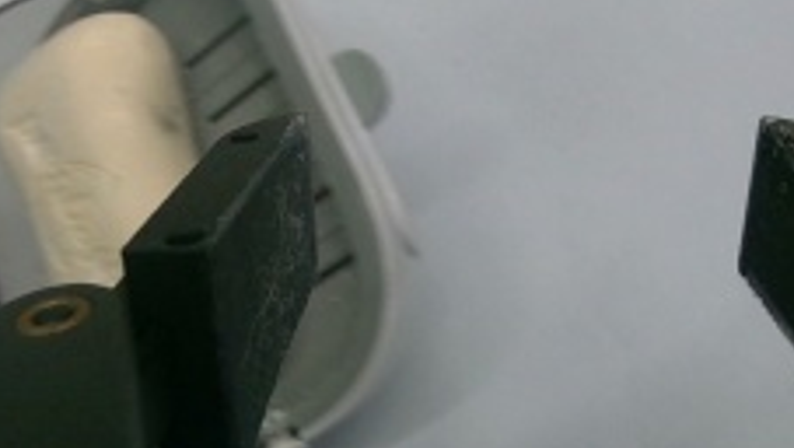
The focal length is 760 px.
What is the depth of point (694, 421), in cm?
20.5
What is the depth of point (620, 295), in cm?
21.5
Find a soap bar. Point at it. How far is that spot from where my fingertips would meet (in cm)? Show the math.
Where the fingertips would meet: pixel (516, 156), depth ≈ 10.8 cm
Soap bar: pixel (92, 110), depth ≈ 17.5 cm
Forward = object depth − fingertip depth = 17.5 − 10.8 = 6.7 cm
Right of the fingertips ≈ -9.5 cm
Down from the fingertips ≈ -1.4 cm
Distance = √(forward² + right² + down²) = √(6.7² + (-9.5)² + (-1.4)²) = 11.7 cm
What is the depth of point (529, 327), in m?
0.211
